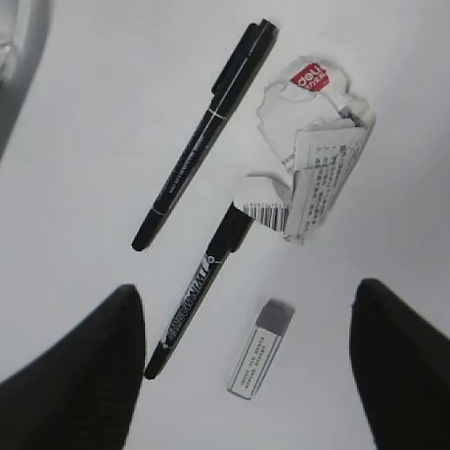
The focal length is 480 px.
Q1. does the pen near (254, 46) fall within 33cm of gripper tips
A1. Yes.

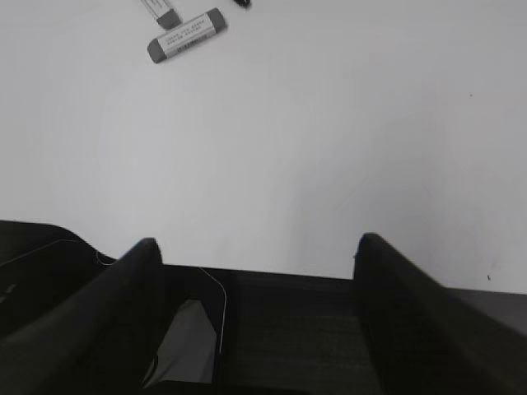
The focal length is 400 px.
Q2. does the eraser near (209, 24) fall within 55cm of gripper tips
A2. Yes.

